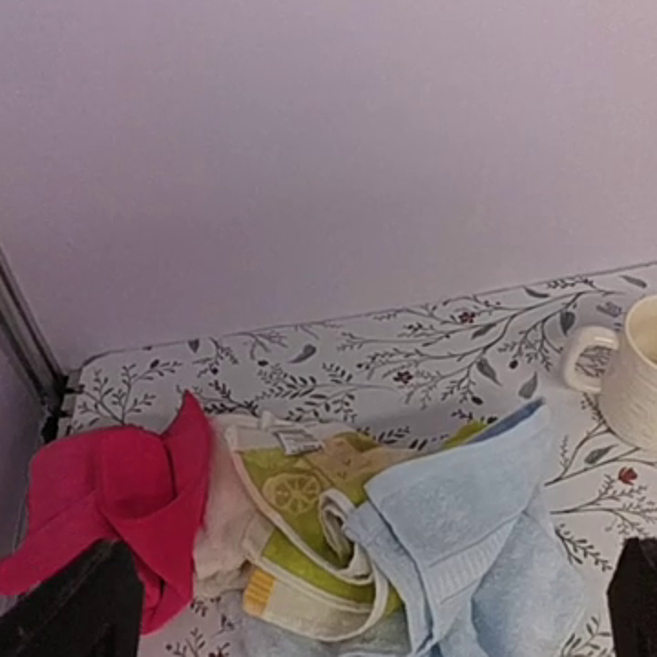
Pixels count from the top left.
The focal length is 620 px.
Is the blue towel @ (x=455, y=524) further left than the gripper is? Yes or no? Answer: no
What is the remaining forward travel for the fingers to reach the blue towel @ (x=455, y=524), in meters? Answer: 0.169 m
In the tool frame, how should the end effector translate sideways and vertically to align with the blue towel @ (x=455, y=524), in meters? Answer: 0.044 m right / 0.183 m down
